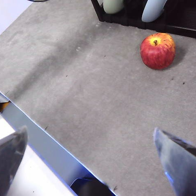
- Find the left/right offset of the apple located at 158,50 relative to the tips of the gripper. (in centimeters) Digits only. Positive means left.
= -13.4
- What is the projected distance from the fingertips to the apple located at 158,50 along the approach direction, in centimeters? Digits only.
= 26.5
